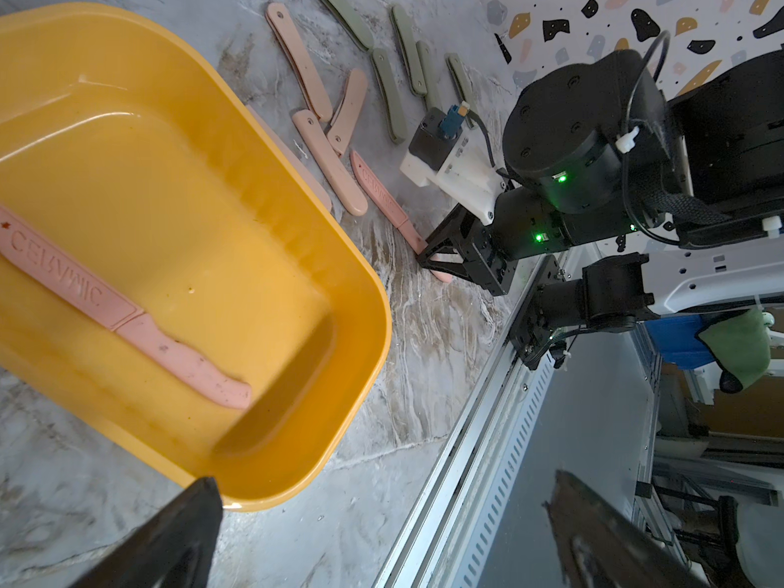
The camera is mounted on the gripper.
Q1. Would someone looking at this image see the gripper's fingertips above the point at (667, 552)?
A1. Yep

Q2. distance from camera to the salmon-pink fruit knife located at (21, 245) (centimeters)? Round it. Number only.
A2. 17

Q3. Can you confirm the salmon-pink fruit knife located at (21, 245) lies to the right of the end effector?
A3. Nope

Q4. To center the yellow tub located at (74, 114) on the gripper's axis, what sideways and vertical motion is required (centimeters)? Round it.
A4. left: 18, up: 9

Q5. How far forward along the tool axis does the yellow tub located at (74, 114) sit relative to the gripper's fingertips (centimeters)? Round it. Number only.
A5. 16

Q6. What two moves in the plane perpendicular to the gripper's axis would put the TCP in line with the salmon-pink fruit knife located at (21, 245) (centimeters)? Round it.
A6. left: 19, up: 3

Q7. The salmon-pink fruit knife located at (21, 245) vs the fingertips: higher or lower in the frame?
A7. Higher

